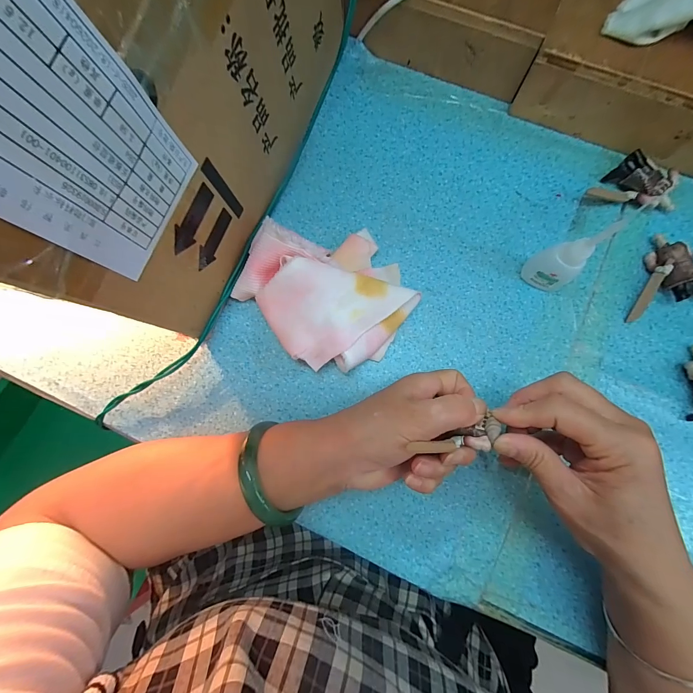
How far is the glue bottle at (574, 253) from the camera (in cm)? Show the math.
Edges: (520, 269), (643, 208)
True span ≈ 10.1 cm
Span in the image = √((643 − 520)² + (269 − 208)²) = 137 px
Focal length ≈ 340 px
Distance = focal length × true span / span in the image = 340 × 10.1 / 137 = 25.1 cm
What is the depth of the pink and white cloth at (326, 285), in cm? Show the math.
Edges: (252, 241), (395, 334)
True span ≈ 14.2 cm
Span in the image = √((395 − 252)² + (334 − 241)²) = 171 px
Distance = focal length × true span / span in the image = 340 × 14.2 / 171 = 28.2 cm
